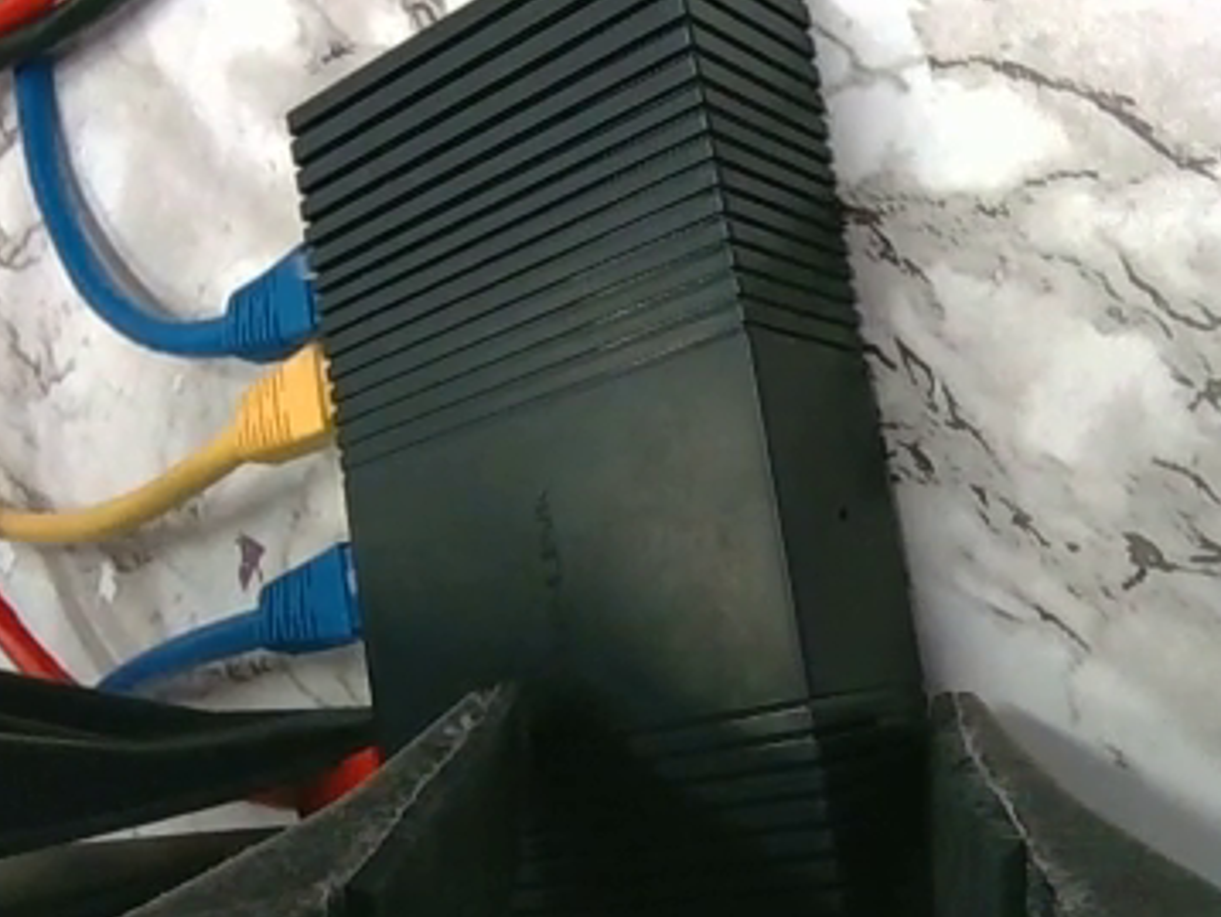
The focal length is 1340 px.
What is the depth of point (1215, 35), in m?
0.140
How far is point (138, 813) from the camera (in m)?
0.171
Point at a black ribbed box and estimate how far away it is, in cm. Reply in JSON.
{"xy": [612, 438], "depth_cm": 15.1}
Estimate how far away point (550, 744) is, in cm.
15.5
